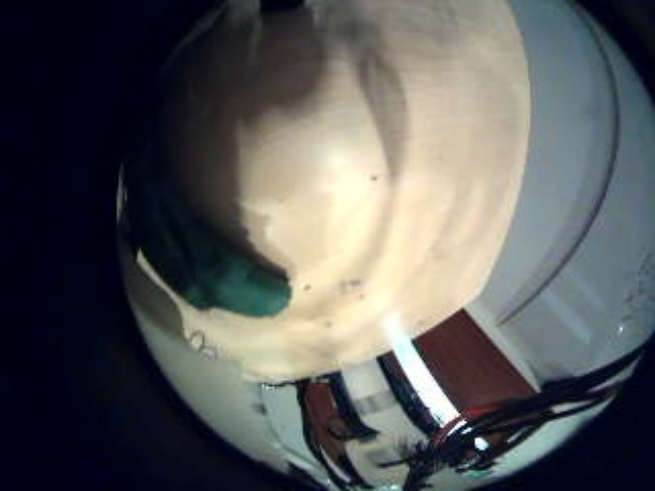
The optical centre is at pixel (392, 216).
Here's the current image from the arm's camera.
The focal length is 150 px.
Q1. The spot at [424, 195] to the spot at [500, 230], how far? Reply in plain English.
A1. They're about 14.8 cm apart.

Q2. How far off is the spot at [500, 230] from whoever took this picture? Reply in plain English.
A2. Its depth is about 17.0 cm.

Q3. Quick check: how far is the spot at [479, 338] from the spot at [492, 134]? Reply in plain English.
A3. Somewhere around 160.0 cm.

Q4. What's the range from the camera to the spot at [471, 183]? Reply in plain English.
A4. Roughly 10.0 cm.

